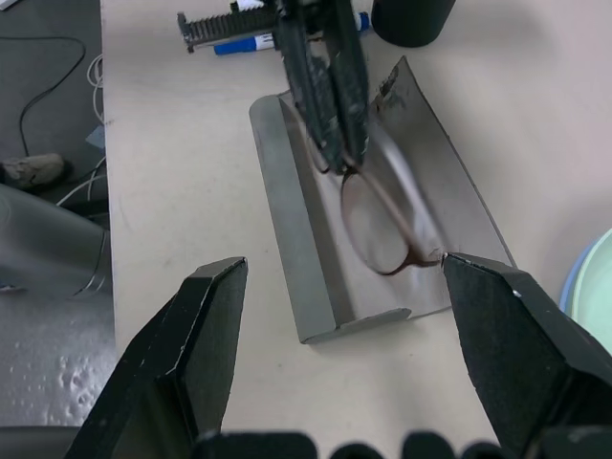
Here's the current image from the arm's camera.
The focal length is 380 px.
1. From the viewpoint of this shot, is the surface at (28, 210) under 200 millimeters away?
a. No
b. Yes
a. No
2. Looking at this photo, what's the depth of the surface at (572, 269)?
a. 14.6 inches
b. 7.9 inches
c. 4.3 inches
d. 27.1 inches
b. 7.9 inches
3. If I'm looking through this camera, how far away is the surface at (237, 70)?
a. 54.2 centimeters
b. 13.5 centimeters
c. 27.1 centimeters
c. 27.1 centimeters
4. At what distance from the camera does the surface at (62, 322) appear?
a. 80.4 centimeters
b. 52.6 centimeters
a. 80.4 centimeters
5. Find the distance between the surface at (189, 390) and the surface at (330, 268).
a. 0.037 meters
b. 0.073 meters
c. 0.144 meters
c. 0.144 meters
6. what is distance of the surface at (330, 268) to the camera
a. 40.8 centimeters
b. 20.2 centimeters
b. 20.2 centimeters
